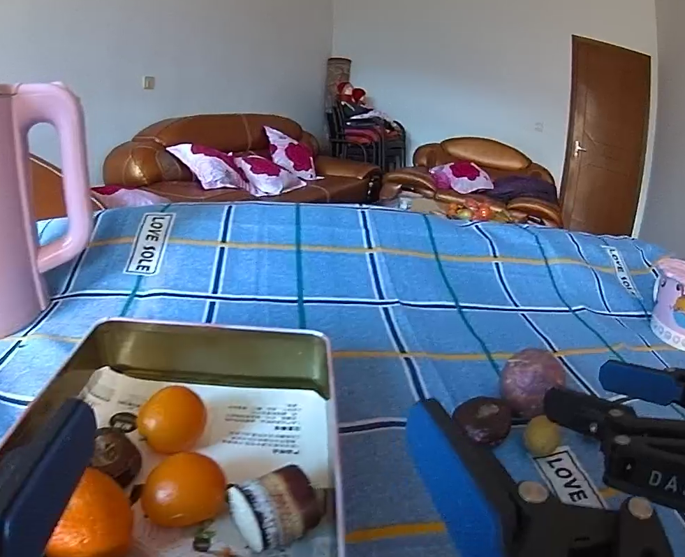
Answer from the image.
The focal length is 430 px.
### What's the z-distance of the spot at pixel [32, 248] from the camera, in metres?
0.30

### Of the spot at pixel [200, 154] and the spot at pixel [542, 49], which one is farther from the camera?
spot at pixel [542, 49]

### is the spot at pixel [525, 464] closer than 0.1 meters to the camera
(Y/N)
N.

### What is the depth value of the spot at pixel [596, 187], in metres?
3.65

